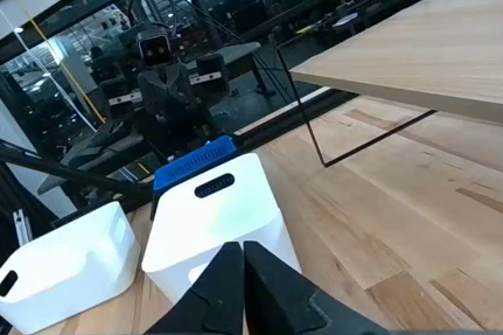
three-part TCP move to the white basket near (x=75, y=266) ... Left by 18.4 cm / down by 20.4 cm / forward by 32.4 cm
